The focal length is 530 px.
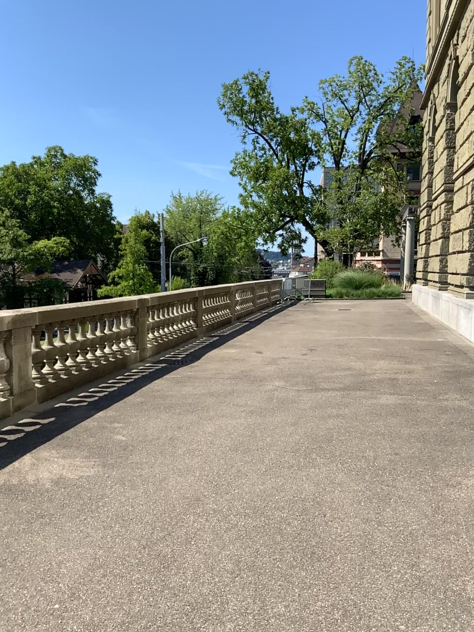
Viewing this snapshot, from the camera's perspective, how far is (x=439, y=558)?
2656 millimetres

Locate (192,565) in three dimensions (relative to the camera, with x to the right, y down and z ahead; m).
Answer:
(-0.21, 1.26, 2.61)

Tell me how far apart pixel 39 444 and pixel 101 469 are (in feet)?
3.54

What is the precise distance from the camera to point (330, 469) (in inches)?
151

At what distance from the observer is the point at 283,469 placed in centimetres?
386

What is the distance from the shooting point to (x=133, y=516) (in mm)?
3166

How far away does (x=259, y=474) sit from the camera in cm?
376

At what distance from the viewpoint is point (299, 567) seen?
2570 millimetres

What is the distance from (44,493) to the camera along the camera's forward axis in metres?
3.55

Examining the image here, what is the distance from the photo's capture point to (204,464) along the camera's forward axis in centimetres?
395

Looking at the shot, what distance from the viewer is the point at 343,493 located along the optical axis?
3418mm

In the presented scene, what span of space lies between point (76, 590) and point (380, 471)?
2222mm

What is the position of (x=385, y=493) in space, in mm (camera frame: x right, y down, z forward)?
(959, 1187, 3395)

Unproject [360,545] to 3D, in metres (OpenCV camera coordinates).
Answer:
(0.65, 1.24, 2.78)

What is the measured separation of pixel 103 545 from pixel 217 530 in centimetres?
62
